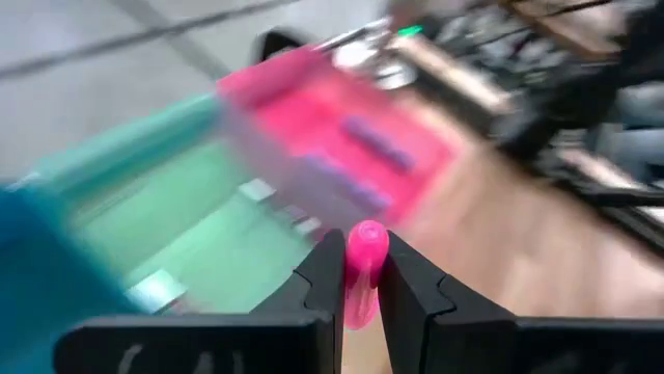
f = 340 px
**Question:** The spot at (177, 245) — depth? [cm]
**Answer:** roughly 31.3 cm

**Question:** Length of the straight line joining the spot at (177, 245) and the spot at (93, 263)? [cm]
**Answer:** roughly 9.2 cm

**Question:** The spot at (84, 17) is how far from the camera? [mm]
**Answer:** roughly 1731 mm

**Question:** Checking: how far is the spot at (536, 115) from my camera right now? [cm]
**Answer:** roughly 54.7 cm

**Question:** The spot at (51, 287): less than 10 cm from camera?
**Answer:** no

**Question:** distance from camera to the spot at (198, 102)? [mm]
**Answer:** roughly 351 mm

